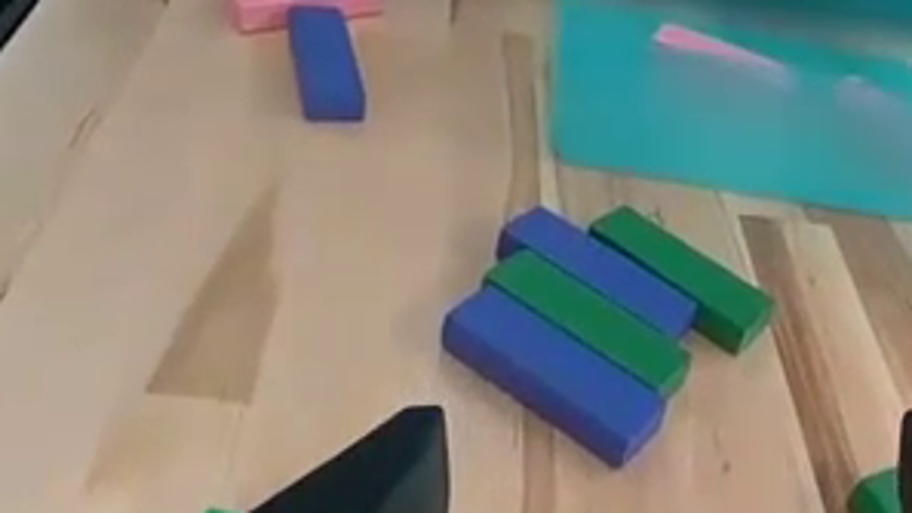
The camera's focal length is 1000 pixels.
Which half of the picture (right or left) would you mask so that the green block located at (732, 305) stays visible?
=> left
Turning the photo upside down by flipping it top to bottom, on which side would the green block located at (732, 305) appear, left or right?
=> right
